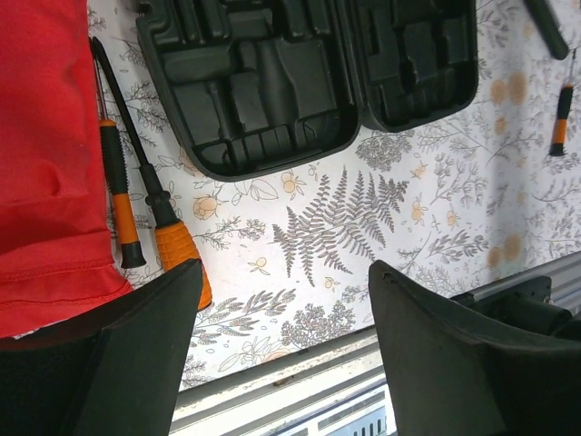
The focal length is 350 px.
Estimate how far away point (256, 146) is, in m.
0.266
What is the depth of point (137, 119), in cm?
23.2
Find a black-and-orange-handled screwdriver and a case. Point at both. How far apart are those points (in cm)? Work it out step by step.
Black-and-orange-handled screwdriver: at (113, 159), depth ≈ 21.8 cm
Case: at (269, 85), depth ≈ 25.6 cm
Offset across the image ≈ 11.2 cm
Depth offset = 25.6 − 21.8 = 3.8 cm
Straight-line distance = √(offset across the image² + depth offset²) = √(11.2² + 3.8²) = 11.8 cm
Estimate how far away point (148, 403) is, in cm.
9.5
